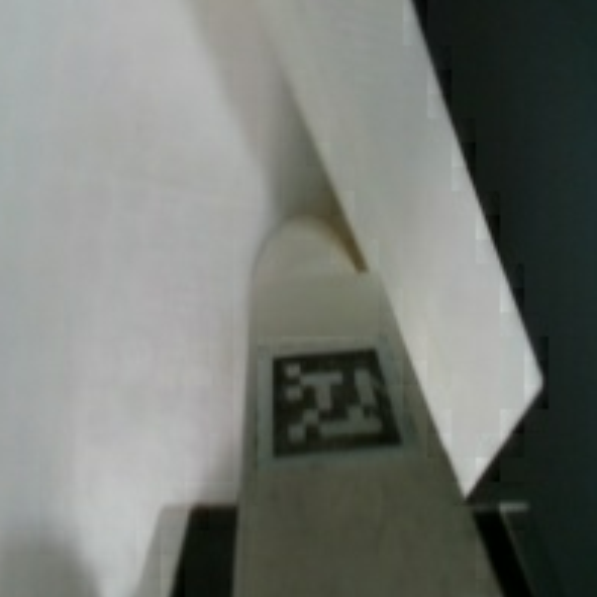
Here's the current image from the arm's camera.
(1) Estimate the camera's range to the spot at pixel (240, 340).
Solution: 14 cm
(2) What is the depth value of the spot at pixel (465, 474)?
Solution: 13 cm
(3) Estimate how far from the lens the spot at pixel (116, 292) is.
Solution: 14 cm
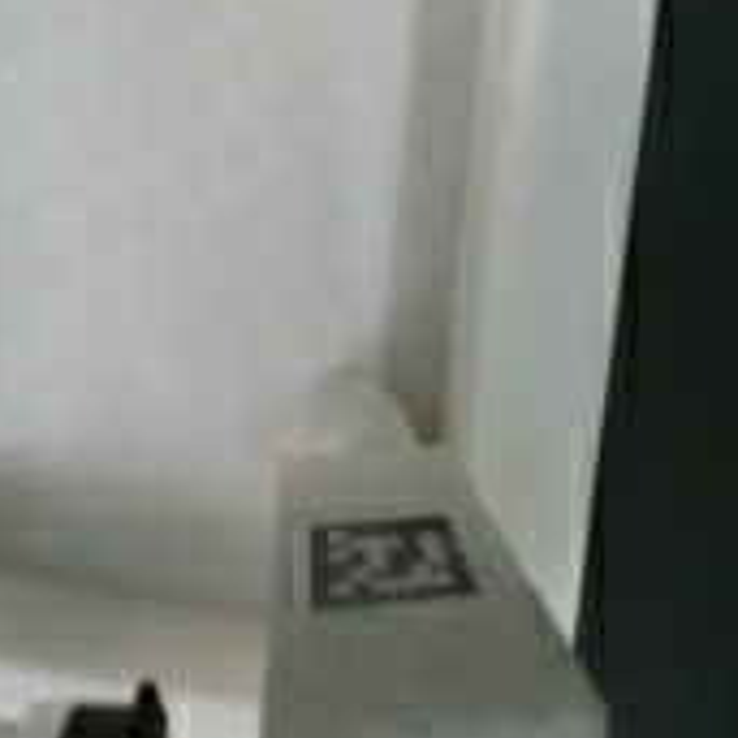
(4) Estimate the camera's range to the spot at pixel (709, 420).
Solution: 17 cm
(5) What is the depth value of the spot at pixel (658, 110)?
Solution: 16 cm
(6) Estimate how far from the lens the spot at pixel (6, 269) is.
Solution: 15 cm
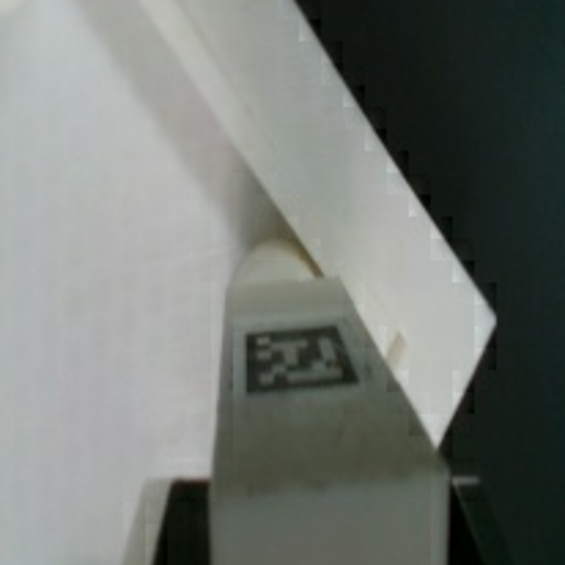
(7) Estimate the camera's range to the spot at pixel (415, 371).
Solution: 13 cm
(8) What is the depth value of the spot at pixel (418, 56)?
Solution: 15 cm
(9) Estimate how far from the lens the spot at pixel (212, 130) is.
Solution: 15 cm
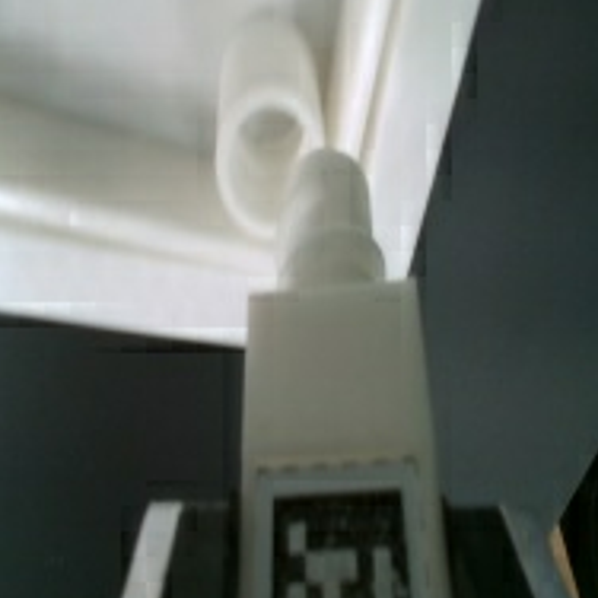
(10) Estimate the camera's range to the spot at pixel (434, 160).
Solution: 15 cm
(11) What is the depth value of the spot at pixel (52, 256)?
Solution: 16 cm
(12) Estimate how far from the lens the spot at pixel (144, 348) is.
Solution: 22 cm
